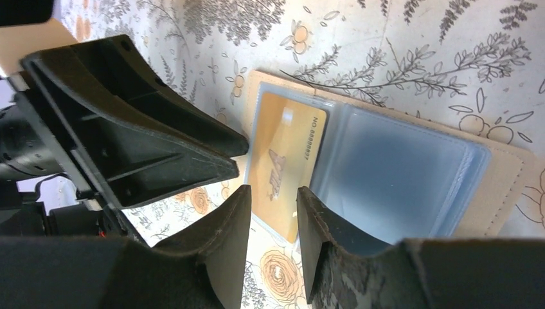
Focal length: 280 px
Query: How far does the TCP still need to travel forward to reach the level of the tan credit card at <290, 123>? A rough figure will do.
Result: around 0.04 m
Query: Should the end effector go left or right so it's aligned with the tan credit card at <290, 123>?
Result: right
